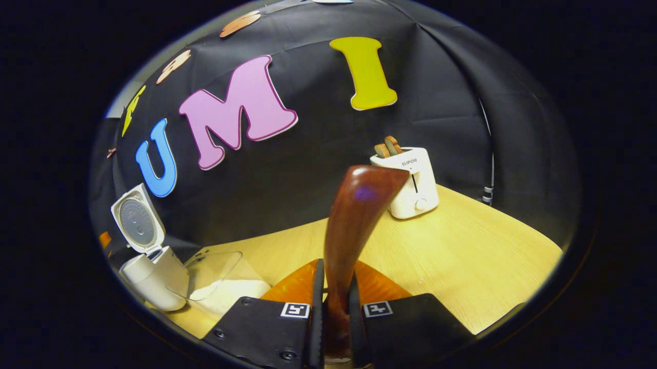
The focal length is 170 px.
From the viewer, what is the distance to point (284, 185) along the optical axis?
493 mm

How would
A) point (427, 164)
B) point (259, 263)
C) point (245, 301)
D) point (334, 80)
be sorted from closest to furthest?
point (245, 301) < point (427, 164) < point (334, 80) < point (259, 263)

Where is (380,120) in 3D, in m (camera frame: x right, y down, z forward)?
(0.146, -0.229, 0.426)

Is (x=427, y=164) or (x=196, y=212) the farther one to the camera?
(x=196, y=212)

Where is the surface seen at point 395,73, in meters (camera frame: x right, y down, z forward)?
(0.191, -0.390, 0.340)

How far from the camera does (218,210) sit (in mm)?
499

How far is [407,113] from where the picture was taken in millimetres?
407

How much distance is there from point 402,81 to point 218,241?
97.6 cm

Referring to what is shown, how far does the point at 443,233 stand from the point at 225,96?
676 millimetres

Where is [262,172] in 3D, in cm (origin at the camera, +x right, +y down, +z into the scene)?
(-20.5, -5.7, 46.2)

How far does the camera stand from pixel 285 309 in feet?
0.194

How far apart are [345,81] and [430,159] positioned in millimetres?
376

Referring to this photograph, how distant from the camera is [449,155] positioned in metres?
0.424

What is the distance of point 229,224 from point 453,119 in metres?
0.900

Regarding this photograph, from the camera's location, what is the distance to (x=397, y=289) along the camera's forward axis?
79 millimetres

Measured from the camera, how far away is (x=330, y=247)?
2.92 inches

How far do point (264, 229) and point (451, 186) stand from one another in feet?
2.334

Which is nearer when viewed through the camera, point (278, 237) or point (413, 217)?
point (413, 217)

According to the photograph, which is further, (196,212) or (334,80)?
(196,212)

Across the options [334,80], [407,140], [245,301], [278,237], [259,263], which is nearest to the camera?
[245,301]

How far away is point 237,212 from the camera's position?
1.695ft

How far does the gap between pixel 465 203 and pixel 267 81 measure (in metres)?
0.633

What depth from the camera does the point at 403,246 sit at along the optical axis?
0.285 metres
